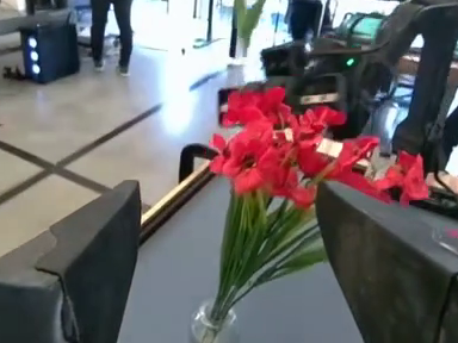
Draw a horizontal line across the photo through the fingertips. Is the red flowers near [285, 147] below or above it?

above

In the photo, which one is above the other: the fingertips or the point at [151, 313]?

the fingertips

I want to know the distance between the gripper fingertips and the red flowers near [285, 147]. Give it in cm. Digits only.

17.5

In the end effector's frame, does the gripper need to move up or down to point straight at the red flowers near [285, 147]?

down

